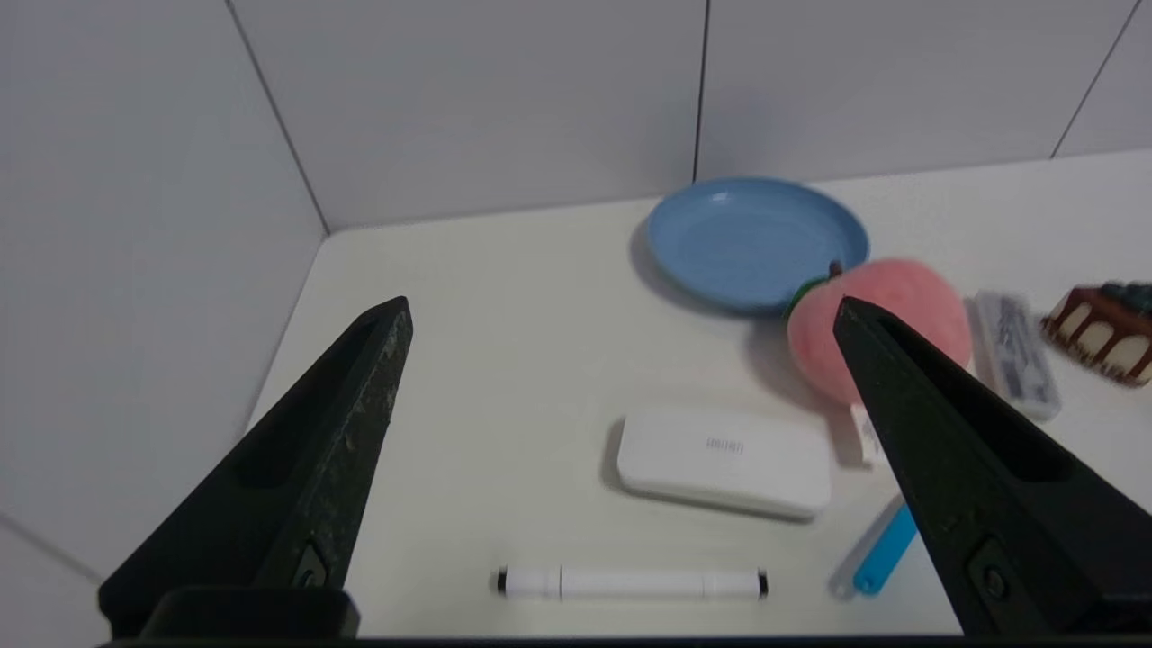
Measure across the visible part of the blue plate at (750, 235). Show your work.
Real size ≈ 19.4 cm
Opposite edges: (649, 245), (868, 245)
Size in pixels = 868 − 649 = 219 px
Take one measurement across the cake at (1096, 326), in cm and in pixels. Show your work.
Real size ≈ 6.0 cm
Opposite edges: (1096, 287), (1096, 371)
Size in pixels = 371 − 287 = 84 px
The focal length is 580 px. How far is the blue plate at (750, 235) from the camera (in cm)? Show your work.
Distance = focal length × real size ÷ size in pixels = 580 × 19.4 ÷ 219 = 51.4 cm
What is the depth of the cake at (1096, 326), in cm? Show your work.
Distance = focal length × real size ÷ size in pixels = 580 × 6.0 ÷ 84 = 41.4 cm
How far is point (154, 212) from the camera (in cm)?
35.9
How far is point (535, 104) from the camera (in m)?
0.553
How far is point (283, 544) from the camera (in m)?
0.067
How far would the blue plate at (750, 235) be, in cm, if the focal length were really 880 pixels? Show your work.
Distance = focal length × real size ÷ size in pixels = 880 × 19.4 ÷ 219 = 78.0 cm
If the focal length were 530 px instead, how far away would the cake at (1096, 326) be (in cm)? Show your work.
Distance = focal length × real size ÷ size in pixels = 530 × 6.0 ÷ 84 = 37.9 cm
